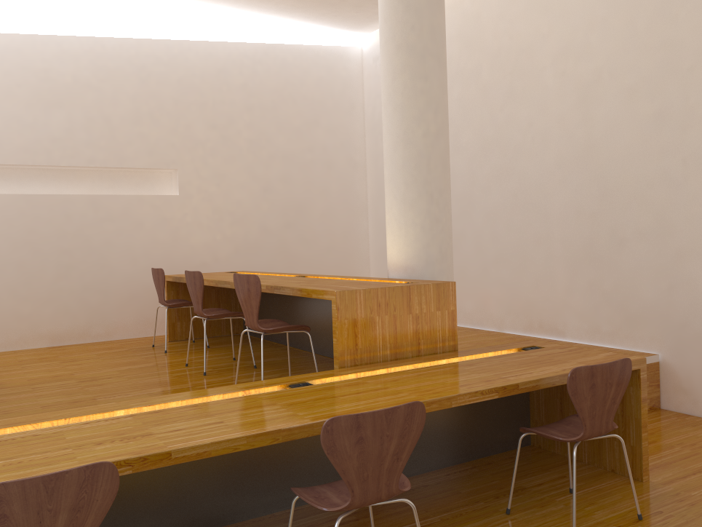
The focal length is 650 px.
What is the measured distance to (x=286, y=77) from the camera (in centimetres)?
702

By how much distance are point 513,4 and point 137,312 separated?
442 cm

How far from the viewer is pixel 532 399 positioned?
3757mm

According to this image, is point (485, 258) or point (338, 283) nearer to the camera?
point (338, 283)

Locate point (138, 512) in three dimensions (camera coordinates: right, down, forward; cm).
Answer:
(-87, 102, 263)

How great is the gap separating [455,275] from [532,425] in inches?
104

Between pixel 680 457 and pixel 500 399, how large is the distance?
38.6 inches

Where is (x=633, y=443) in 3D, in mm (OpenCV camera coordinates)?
(1392, 886, 3193)

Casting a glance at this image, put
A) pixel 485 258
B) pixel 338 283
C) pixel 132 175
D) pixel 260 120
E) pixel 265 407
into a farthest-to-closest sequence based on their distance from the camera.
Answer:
pixel 260 120 > pixel 132 175 > pixel 485 258 > pixel 338 283 > pixel 265 407

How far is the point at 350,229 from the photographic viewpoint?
7.45m

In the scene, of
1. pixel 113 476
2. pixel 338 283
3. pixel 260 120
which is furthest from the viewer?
pixel 260 120

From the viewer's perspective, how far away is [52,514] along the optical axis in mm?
1542

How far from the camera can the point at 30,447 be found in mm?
2046

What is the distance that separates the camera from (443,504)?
298 centimetres

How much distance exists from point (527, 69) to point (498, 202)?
1.14 meters

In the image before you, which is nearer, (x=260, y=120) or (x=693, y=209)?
(x=693, y=209)

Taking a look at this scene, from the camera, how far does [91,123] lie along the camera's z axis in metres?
6.00

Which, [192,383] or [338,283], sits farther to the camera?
[192,383]

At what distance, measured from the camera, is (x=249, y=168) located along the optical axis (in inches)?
268

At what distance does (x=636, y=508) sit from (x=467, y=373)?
34.9 inches

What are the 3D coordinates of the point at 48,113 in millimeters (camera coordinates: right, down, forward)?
(-2740, -1360, 5810)

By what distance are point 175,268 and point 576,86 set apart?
159 inches

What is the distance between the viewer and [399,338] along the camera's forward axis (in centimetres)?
336
